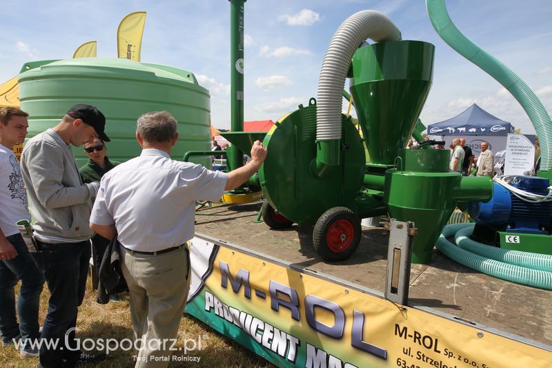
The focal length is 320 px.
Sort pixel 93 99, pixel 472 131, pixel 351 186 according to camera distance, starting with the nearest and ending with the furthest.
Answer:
pixel 351 186
pixel 93 99
pixel 472 131

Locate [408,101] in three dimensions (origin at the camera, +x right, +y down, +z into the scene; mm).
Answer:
(1264, -792, 3016)

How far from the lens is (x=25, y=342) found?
8.21ft

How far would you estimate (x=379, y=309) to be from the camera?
1.83 metres

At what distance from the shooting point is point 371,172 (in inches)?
132

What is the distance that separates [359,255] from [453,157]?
25.0 feet

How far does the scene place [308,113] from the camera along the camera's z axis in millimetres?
2838

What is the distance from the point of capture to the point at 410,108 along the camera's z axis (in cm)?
309

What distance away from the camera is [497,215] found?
2.74 meters

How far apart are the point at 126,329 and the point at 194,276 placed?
784 mm

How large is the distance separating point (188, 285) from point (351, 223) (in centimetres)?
141

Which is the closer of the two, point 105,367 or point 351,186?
point 105,367

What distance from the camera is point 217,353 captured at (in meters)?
2.70

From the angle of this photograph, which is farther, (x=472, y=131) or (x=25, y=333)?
(x=472, y=131)

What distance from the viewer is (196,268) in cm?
310

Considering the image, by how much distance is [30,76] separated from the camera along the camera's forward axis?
399 centimetres

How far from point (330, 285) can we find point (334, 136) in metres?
1.21

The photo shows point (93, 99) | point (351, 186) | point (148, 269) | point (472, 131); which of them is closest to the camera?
point (148, 269)

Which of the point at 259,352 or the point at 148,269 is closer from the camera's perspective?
the point at 148,269

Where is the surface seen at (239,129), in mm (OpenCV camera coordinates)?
(-595, -895, 5180)

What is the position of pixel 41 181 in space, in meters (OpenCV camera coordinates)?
(-1.42, -0.02, 1.90)

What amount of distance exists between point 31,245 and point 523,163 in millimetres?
5219

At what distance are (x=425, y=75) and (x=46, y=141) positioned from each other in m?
3.10
